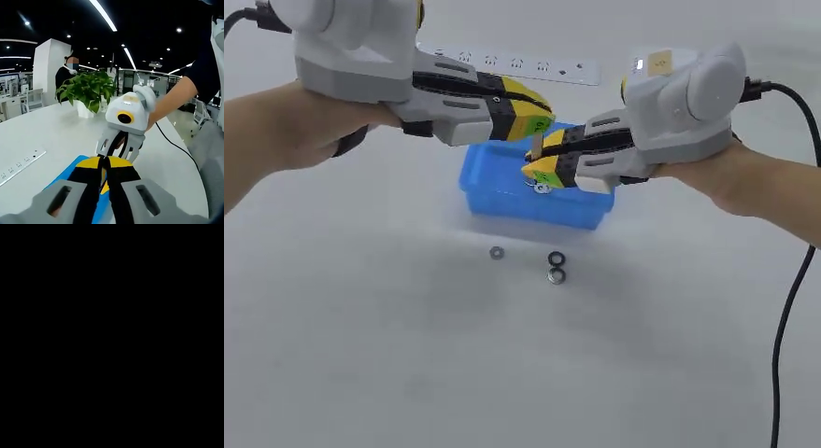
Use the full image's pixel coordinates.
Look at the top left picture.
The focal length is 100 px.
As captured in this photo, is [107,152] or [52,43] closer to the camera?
[107,152]

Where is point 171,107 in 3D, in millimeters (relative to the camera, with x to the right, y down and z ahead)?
(167, -12, 236)

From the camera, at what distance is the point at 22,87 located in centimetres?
206.6

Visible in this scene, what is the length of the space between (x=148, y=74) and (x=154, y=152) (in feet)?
18.674

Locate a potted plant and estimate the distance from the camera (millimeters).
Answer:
(87,89), 542 millimeters

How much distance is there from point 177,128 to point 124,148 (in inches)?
123.00

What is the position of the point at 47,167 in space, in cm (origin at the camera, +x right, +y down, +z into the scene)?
(-19.5, 17.4, 22.2)

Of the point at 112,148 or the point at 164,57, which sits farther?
the point at 164,57

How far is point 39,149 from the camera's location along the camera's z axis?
288 millimetres

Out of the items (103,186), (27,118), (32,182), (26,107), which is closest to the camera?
(103,186)

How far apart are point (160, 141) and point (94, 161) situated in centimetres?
42.5

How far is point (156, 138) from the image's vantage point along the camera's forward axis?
443 mm

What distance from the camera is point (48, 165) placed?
23.0 centimetres

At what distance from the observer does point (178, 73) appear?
4789mm

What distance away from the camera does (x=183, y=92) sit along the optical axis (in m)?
0.224

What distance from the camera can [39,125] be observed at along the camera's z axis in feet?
1.549

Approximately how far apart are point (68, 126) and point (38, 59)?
11.081 feet

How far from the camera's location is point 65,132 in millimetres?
448
